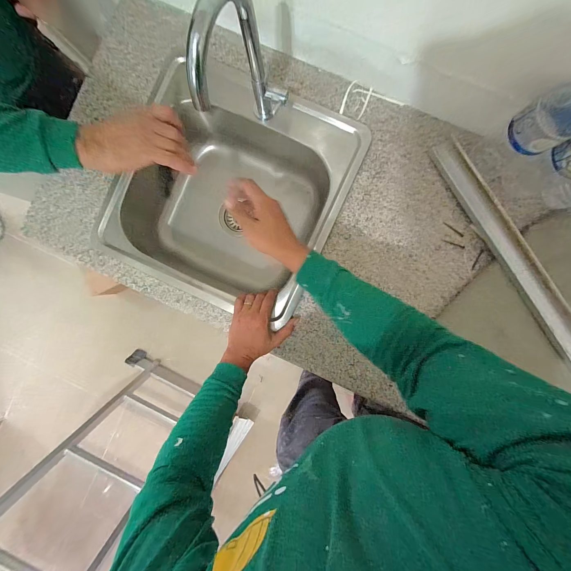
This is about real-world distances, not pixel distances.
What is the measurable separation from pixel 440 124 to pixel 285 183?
357mm

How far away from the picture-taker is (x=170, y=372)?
1.464m

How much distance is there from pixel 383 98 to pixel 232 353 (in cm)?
60.6

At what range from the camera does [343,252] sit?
1.863ft

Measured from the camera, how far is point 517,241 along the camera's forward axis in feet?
1.708

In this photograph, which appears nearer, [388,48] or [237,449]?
[388,48]

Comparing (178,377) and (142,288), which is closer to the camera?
(142,288)

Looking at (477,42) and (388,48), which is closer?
(477,42)

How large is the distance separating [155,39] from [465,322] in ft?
2.884

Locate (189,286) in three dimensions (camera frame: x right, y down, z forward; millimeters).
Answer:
(-207, 3, 577)

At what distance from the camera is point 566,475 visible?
5.86 inches

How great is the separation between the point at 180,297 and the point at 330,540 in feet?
1.622

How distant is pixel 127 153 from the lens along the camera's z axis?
15.34 inches

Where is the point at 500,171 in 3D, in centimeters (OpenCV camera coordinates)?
(43.6, -23.1, 54.4)

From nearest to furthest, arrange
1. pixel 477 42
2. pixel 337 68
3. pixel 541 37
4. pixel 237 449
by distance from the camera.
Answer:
pixel 541 37 < pixel 477 42 < pixel 337 68 < pixel 237 449

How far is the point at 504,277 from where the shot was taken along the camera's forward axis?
53.3 cm

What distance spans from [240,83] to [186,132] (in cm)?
16.3

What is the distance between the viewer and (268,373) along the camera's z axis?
4.811ft

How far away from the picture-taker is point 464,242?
0.554 m

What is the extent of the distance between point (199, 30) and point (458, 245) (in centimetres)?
56.0

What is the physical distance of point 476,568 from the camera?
0.139 metres

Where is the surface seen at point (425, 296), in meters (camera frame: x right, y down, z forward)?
(0.294, 0.024, 0.562)

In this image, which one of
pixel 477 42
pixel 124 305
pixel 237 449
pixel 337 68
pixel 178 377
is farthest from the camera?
pixel 124 305
